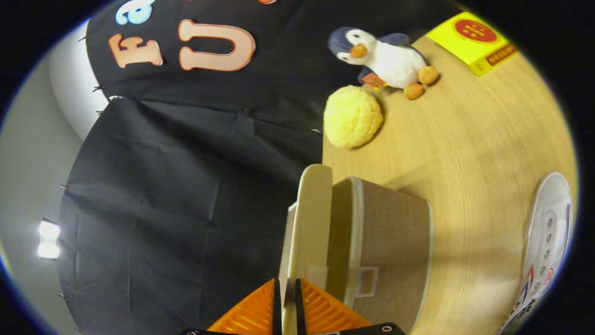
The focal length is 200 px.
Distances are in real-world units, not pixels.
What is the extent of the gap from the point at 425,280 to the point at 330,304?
10.30 inches

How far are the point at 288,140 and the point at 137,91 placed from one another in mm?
948

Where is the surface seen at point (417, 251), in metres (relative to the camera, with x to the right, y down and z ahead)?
(0.179, 0.130, 0.234)

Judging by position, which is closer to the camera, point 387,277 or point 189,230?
point 387,277

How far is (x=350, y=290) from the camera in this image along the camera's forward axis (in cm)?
16.3

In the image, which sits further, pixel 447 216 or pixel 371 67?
pixel 371 67

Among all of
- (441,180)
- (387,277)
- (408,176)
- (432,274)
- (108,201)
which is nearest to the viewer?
(387,277)

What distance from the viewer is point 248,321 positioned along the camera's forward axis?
66 millimetres

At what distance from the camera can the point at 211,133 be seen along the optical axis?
93.8 cm

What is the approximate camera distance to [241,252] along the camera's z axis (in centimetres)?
83.3

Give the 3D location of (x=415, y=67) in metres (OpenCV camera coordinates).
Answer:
(0.261, -0.266, 0.339)

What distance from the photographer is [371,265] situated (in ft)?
0.587

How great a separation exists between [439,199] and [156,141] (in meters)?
1.163

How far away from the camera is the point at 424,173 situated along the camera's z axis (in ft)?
1.090

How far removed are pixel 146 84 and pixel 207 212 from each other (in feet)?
2.820

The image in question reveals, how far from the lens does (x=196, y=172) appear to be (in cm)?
88.9

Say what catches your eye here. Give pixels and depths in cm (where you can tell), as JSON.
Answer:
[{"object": "plush penguin", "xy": [385, 56]}, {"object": "yellow box", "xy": [474, 41]}, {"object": "yellow knitted ball", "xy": [353, 117], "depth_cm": 46.3}, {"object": "white shoe", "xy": [548, 238]}, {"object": "plain pale wall", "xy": [26, 170]}, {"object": "light wood bench", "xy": [474, 152]}]

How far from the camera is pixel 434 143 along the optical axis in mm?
326
